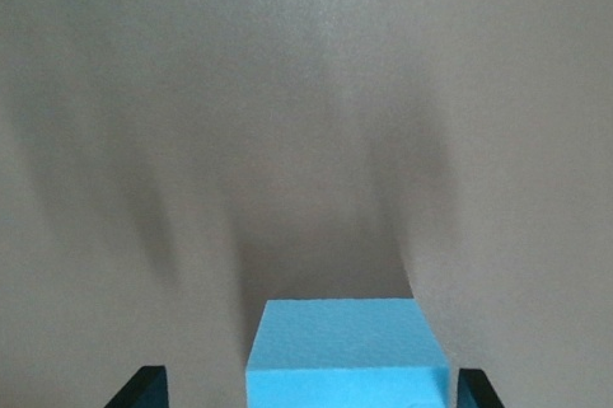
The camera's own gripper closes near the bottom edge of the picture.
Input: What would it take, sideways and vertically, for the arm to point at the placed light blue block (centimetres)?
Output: 1.2 cm right, then 1.8 cm up
